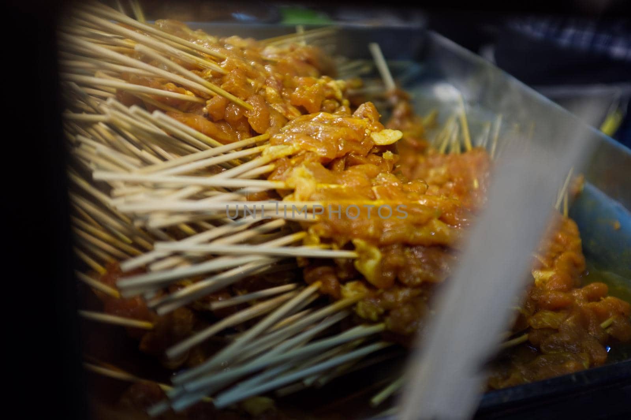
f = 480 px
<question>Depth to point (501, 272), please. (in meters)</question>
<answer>It's 0.288 meters away.</answer>
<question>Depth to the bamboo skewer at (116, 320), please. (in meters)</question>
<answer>It's 0.352 meters away.</answer>
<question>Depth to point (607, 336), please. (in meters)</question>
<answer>It's 0.449 meters away.</answer>
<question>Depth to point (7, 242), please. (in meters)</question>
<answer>It's 0.231 meters away.</answer>
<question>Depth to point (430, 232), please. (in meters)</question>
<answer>It's 0.391 meters away.</answer>
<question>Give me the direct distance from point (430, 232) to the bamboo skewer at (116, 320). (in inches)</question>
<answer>The distance is about 9.9 inches.</answer>
